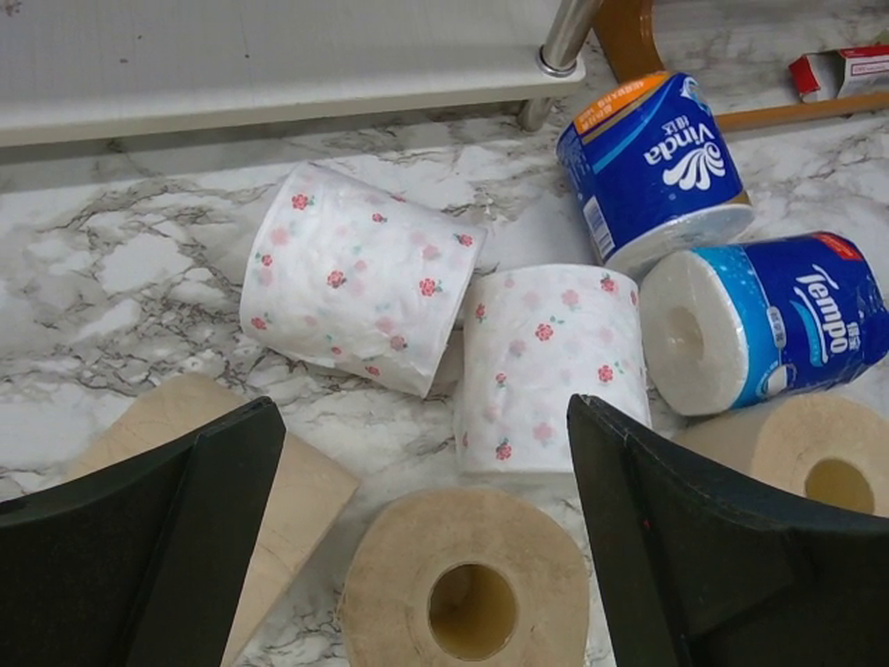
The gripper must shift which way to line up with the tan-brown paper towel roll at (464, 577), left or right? right
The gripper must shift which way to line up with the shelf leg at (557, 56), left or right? right
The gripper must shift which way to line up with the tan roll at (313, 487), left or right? left
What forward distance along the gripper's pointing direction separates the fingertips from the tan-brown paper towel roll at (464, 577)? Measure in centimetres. 0.5cm along the approach axis.
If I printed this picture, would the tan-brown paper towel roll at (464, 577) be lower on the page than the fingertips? Yes.
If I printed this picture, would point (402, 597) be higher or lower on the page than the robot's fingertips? In the picture, point (402, 597) appears lower than the robot's fingertips.
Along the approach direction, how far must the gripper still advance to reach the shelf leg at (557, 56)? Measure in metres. Something like 0.309m.
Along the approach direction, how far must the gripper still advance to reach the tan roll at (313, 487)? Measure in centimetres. Approximately 3.1cm.
